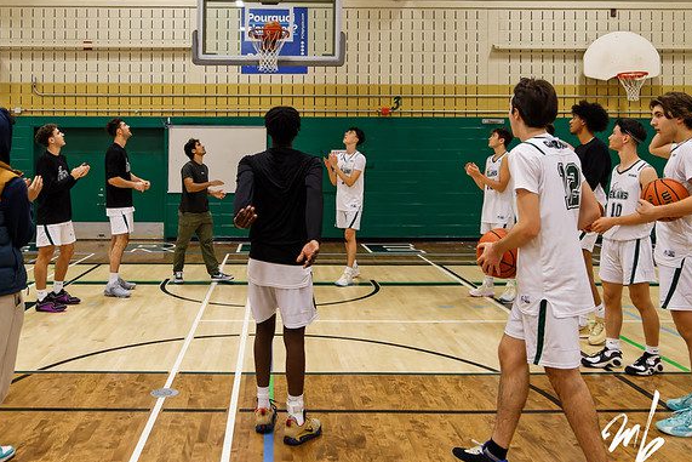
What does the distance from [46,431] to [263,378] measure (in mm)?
1291

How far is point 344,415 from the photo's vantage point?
3.92 meters

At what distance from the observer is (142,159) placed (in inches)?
493

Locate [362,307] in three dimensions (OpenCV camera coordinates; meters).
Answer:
(0.18, 0.85, 7.02)

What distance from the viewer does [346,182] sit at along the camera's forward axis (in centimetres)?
856

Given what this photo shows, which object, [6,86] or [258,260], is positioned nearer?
[258,260]

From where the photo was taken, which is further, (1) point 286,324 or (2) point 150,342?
(2) point 150,342

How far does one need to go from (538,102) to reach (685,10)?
40.7 feet

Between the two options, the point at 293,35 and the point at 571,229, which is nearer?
the point at 571,229

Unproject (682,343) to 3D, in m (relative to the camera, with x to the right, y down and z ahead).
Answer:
(3.00, 1.00, 5.81)

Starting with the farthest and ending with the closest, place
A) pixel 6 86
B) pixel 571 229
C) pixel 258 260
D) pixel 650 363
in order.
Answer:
pixel 6 86
pixel 650 363
pixel 258 260
pixel 571 229

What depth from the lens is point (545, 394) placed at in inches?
173

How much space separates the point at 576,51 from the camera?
42.4 ft

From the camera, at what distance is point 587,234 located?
19.1 ft

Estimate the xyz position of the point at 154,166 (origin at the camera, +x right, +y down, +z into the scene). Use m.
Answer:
(-4.00, -1.34, 12.54)

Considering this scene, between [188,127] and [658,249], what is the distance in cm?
1015

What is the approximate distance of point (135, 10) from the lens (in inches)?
477

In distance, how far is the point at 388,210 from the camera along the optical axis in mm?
12988

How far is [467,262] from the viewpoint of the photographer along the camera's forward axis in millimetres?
10587

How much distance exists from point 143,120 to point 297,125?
31.8 ft

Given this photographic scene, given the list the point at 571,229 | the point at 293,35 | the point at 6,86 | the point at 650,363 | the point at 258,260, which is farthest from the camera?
the point at 6,86

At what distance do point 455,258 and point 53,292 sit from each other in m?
6.68

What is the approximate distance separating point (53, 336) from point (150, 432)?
98.5 inches
